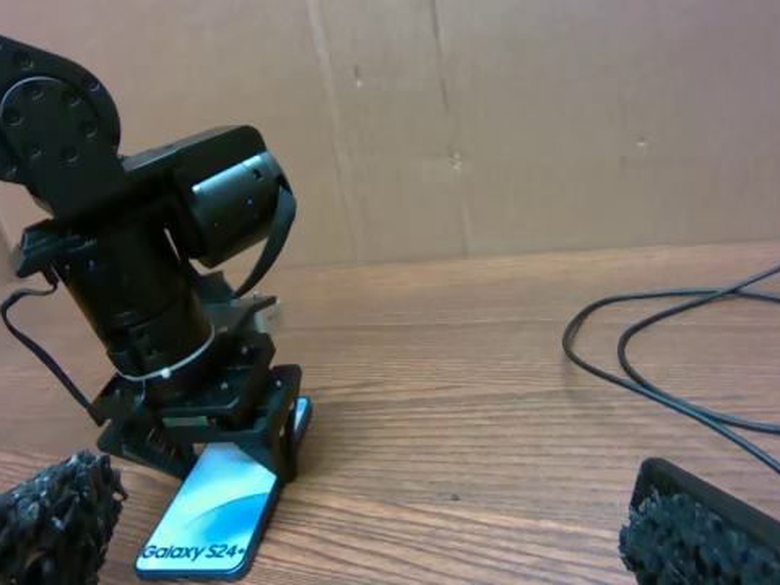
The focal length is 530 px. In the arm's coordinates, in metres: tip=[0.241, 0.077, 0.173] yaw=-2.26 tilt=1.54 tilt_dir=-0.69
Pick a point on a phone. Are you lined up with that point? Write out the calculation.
Phone: at (200, 546)
Spot straight below the gripper: below the picture
Error right in the picture: about -0.146 m
Error up in the picture: about 0.144 m
Picture right, in the arm's axes = (cos(yaw), sin(yaw)) = (cos(-2.26), sin(-2.26)) = (-0.636, -0.772)
Picture up, in the arm's axes = (-sin(yaw), cos(yaw)) = (0.772, -0.636)
Move = error right * picture right + error up * picture up = -0.146 * (-0.636, -0.772) + 0.144 * (0.772, -0.636) = (0.204, 0.021) m
Goal = tip + move = (0.241, 0.077) + (0.204, 0.021) = (0.445, 0.098) m
Distance to move = sqrt(0.204^2 + 0.021^2) = 0.205 m
Lined up (within 0.02 m)? 0.205 >= 0.02, so no
